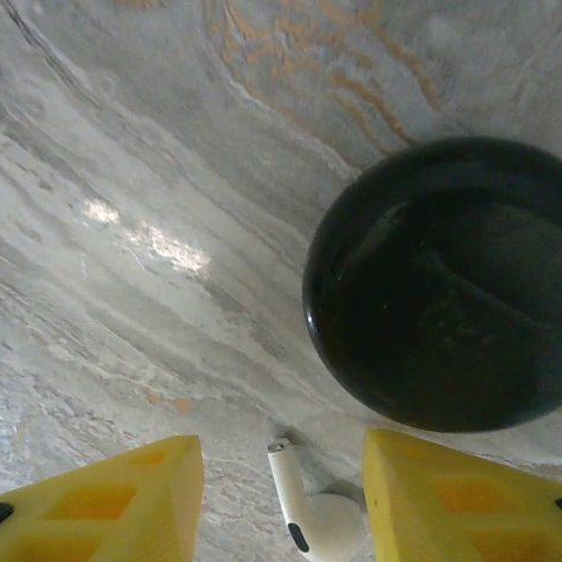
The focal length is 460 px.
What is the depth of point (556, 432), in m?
0.093
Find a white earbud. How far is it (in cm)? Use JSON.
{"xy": [324, 523], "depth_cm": 10.5}
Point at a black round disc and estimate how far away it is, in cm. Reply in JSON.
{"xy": [470, 292], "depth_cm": 6.5}
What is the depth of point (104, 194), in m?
0.093
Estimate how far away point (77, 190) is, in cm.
9.4
